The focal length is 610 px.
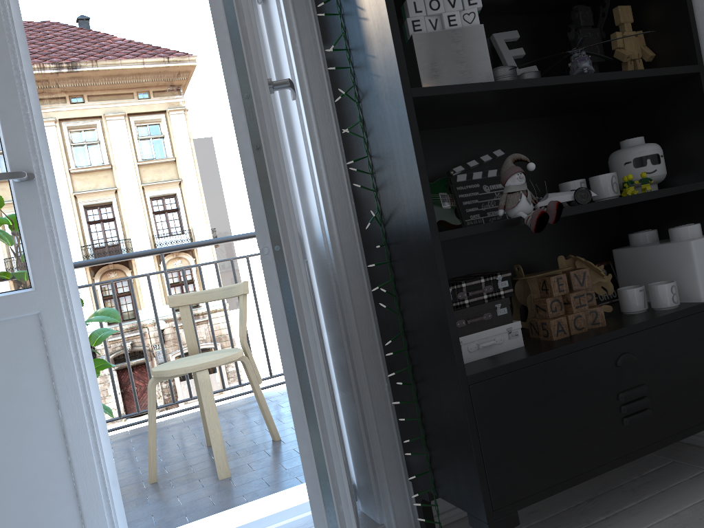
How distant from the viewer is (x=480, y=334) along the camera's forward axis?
1.40m

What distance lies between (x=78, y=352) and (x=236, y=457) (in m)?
1.24

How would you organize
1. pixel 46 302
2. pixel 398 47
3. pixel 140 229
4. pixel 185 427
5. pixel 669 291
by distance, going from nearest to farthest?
pixel 398 47 < pixel 46 302 < pixel 669 291 < pixel 185 427 < pixel 140 229

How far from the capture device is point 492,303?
1.42 metres

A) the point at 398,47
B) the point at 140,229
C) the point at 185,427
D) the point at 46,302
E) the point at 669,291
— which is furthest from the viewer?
the point at 140,229

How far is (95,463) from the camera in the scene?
1458 mm

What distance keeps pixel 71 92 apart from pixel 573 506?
24.1m

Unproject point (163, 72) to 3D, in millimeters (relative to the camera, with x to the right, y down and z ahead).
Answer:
(-7118, -7411, 22996)

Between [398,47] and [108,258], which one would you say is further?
[108,258]

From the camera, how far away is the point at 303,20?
5.11ft

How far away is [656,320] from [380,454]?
76cm

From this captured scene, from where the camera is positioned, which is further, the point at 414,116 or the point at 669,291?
the point at 669,291

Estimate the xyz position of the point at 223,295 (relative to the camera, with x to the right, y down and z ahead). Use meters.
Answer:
(-0.58, 0.12, 2.75)

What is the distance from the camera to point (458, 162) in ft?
5.51

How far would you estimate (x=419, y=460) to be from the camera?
4.90ft

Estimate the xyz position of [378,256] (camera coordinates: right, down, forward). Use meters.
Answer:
(0.06, -0.03, 1.49)

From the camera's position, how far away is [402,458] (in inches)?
62.7

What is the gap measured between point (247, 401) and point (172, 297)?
110cm

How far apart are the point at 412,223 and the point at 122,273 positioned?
22.8 m

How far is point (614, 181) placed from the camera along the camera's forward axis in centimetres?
155

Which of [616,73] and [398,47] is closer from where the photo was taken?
[398,47]

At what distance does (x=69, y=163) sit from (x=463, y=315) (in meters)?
23.4

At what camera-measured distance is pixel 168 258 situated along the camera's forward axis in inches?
909
